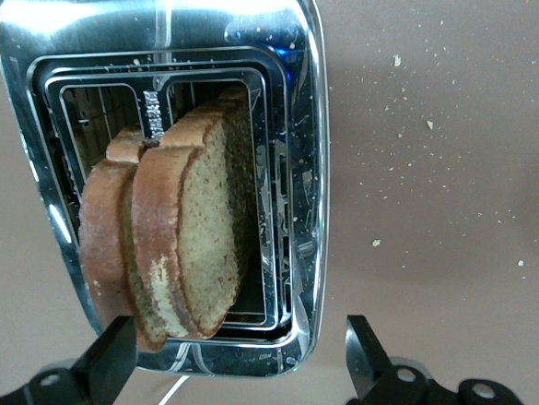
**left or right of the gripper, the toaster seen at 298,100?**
right

